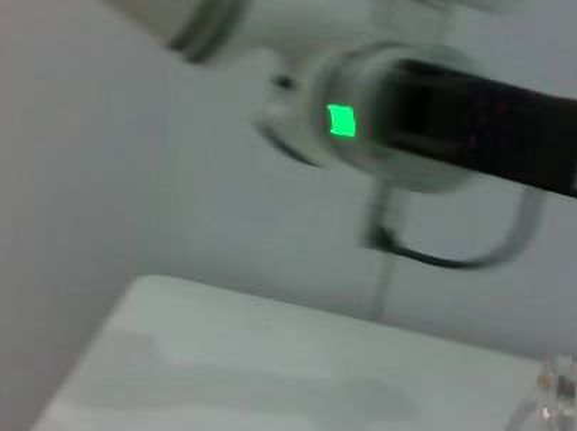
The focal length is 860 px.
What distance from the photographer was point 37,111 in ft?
2.450

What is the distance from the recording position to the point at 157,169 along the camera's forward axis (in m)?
0.756

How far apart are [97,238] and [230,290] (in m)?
0.127

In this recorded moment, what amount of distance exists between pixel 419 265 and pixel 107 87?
312 millimetres

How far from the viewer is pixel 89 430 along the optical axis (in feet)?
1.671

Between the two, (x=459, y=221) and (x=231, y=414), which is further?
(x=459, y=221)

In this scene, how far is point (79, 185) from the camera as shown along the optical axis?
76.4 centimetres

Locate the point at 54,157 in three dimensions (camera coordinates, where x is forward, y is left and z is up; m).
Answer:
(0.757, 0.201, 0.050)

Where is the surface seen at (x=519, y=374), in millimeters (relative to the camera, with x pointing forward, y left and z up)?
(733, -198, -137)

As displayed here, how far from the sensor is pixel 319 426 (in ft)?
1.910

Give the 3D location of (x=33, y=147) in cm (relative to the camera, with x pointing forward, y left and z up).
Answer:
(75.6, 21.9, 5.9)

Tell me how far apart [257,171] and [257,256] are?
0.259 ft

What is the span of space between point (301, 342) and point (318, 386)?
7.2cm

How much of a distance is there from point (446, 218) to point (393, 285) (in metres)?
0.077

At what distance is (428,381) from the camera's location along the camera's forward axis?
2.257 ft

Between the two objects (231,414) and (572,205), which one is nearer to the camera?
(231,414)

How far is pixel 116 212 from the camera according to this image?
769 mm

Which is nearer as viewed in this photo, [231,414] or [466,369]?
[231,414]

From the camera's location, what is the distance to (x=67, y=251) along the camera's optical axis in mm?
781

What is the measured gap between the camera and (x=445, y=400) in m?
0.664

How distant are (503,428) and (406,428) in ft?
0.274
